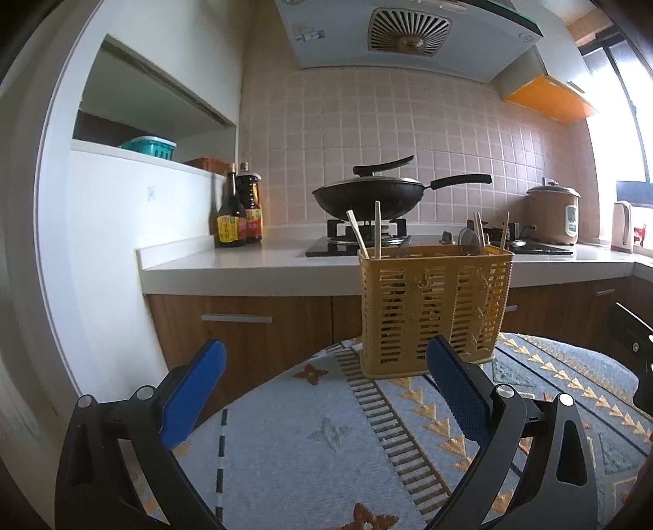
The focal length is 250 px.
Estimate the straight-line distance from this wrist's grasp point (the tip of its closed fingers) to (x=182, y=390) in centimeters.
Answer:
7.9

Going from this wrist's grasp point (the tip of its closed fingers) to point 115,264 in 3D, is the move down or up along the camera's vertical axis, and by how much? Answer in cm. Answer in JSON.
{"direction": "up", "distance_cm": 4.6}

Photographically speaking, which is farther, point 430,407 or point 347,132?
point 347,132

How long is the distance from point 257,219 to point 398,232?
47.7cm

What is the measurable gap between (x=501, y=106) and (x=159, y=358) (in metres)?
1.61

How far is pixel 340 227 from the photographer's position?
2.358 ft

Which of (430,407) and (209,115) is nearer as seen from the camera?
(430,407)

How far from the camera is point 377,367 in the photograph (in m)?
0.27

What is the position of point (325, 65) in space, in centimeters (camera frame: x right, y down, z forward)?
(-0.1, -87.0, 80.6)

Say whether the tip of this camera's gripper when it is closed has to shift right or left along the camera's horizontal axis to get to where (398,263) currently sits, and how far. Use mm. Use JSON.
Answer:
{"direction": "right", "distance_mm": 71}

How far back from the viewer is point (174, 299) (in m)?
0.43

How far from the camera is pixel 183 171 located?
566 millimetres

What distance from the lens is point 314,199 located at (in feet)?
3.11

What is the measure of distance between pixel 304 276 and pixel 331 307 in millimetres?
74

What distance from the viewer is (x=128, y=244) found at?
0.39 metres

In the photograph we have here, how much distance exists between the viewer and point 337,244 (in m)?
0.64

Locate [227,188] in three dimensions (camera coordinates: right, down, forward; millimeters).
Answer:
(-316, -262, 731)

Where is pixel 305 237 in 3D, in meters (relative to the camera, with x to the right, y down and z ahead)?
(-0.074, -0.117, 0.889)

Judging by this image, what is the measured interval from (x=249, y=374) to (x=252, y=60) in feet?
4.10

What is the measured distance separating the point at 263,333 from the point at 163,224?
1.181 feet

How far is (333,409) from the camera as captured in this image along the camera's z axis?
231 millimetres

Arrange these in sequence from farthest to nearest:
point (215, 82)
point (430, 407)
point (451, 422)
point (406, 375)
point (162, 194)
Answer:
point (215, 82)
point (162, 194)
point (406, 375)
point (430, 407)
point (451, 422)

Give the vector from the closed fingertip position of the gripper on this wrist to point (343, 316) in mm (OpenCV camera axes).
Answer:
(29, 44, 298)

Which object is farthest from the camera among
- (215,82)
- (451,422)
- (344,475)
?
(215,82)

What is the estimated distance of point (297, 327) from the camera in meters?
0.43

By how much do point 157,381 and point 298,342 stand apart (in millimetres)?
356

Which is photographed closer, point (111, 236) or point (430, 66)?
point (111, 236)
